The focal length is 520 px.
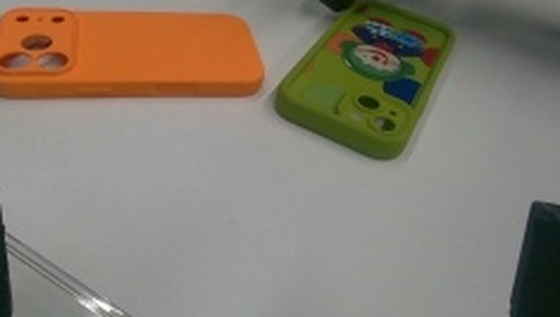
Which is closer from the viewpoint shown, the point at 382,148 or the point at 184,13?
the point at 382,148

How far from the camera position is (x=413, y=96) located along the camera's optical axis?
0.314 metres

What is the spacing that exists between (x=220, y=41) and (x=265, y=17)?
6.4 cm

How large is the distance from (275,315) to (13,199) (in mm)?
123

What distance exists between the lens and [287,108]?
0.945 feet

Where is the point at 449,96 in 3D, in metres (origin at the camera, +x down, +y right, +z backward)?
(-0.038, 0.104, -0.341)

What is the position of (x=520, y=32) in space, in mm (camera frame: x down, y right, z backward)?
(-96, 182, -425)

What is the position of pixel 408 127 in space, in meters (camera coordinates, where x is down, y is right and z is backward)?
(-0.016, 0.068, -0.290)

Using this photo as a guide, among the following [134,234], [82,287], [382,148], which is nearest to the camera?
[82,287]

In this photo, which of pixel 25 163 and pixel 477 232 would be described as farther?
pixel 477 232

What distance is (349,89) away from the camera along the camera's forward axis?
306 mm

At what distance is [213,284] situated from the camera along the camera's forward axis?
206 mm

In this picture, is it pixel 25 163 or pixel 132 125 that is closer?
pixel 25 163

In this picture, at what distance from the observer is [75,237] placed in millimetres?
207

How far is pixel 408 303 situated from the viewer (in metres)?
0.221

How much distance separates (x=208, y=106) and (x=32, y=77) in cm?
9.4

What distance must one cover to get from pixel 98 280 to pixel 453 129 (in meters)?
0.219

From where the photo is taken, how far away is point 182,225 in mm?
224

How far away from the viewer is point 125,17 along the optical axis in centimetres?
31.5

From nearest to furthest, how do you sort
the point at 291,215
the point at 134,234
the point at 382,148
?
the point at 134,234
the point at 291,215
the point at 382,148

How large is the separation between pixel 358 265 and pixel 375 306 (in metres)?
0.020

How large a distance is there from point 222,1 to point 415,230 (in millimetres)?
217

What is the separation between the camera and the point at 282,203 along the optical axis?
246 millimetres
